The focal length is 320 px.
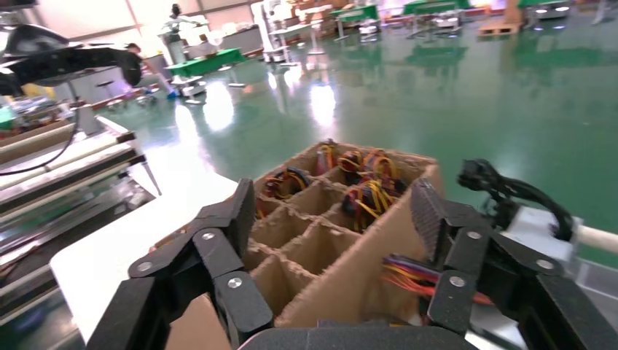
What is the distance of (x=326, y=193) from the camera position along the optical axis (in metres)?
0.497
